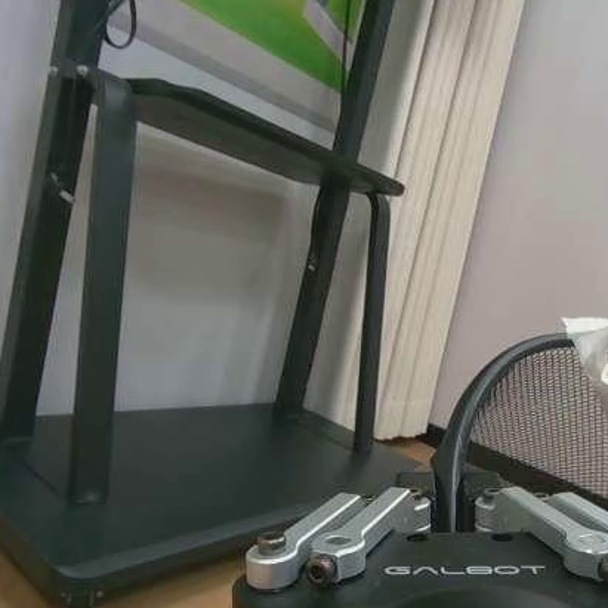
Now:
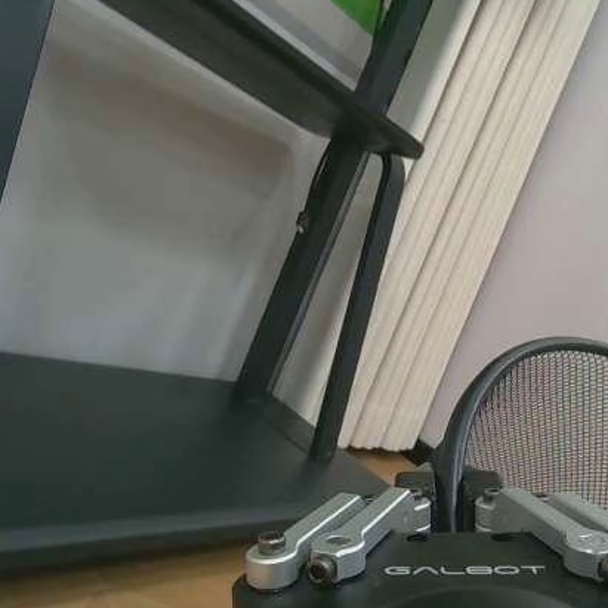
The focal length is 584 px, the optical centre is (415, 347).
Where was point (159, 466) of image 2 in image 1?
[249, 480]
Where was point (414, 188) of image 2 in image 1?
[394, 214]
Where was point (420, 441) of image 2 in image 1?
[431, 425]
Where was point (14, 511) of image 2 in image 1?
[174, 526]
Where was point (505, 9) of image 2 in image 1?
[444, 50]
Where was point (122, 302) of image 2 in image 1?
[173, 354]
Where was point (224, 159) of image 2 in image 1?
[235, 219]
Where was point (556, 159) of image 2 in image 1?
[506, 163]
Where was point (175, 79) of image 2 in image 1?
[189, 163]
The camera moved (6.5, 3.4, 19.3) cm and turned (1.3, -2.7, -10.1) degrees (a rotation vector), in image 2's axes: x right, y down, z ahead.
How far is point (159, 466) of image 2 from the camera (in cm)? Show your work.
Match in image 1: (249, 480)
Lens distortion: small
Without the rotation = (249, 480) rotated by (-1.3, 2.7, 10.1) degrees = (256, 464)
Disparity in x = 256 − 159 = 97 px
Pixels from centre = 256 − 415 = -159 px
Depth = (focal length × move right − pixels from centre × move ahead) ÷ disparity = (584 × 6.5 − (-159) × 19.3) ÷ 97 = (3796 − (-3068.7)) ÷ 97 = 6864.7 ÷ 97 = 70.8 cm
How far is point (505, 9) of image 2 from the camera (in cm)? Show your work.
Match in image 1: (444, 50)
Lens distortion: small
Without the rotation = (444, 50) rotated by (-1.3, 2.7, 10.1) degrees = (521, 77)
Disparity in y = 77 − 9 = 68 px
Pixels from centre = 77 − 347 = -270 px
Depth = (focal length × move down − pixels from centre × move ahead) ÷ disparity = (584 × 3.4 − (-270) × 19.3) ÷ 68 = (1985.6 − (-5211)) ÷ 68 = 7196.6 ÷ 68 = 105.8 cm
